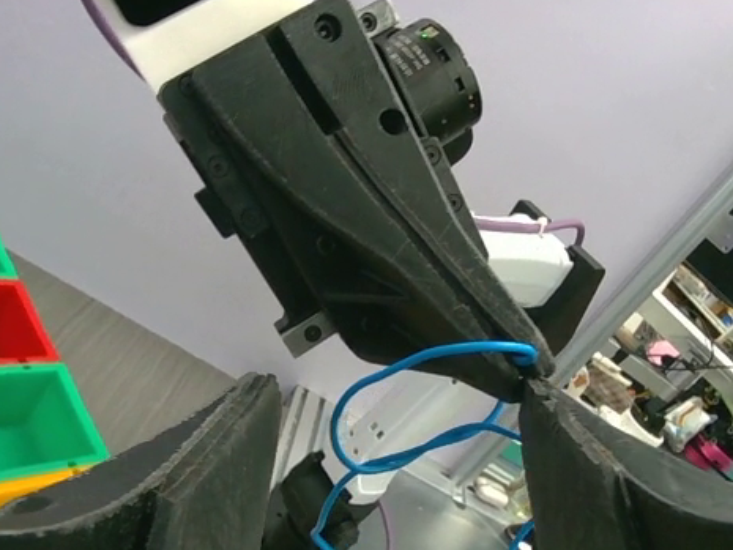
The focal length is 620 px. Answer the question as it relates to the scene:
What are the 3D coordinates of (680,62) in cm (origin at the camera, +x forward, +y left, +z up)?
(70.6, -36.5, 24.8)

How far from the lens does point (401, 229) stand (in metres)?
0.16

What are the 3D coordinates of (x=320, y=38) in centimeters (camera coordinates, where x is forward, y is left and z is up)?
(17.5, 1.2, 6.5)

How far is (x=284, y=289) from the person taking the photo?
0.21 meters

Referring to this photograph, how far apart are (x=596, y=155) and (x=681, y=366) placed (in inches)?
16.75

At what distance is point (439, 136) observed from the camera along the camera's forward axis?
0.937 feet

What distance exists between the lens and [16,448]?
23.29 inches

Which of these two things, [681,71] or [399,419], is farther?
[681,71]

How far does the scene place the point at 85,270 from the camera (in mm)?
871

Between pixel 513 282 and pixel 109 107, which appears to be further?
pixel 109 107

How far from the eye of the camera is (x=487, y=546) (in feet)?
2.85

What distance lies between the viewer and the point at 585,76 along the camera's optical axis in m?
0.72

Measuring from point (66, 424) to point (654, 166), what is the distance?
2.335 ft

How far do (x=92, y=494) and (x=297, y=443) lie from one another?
77.9 centimetres

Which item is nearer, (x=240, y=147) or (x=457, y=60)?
(x=240, y=147)

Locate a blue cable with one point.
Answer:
(434,352)

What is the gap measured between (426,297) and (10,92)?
0.81m

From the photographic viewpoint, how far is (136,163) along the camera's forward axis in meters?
0.81
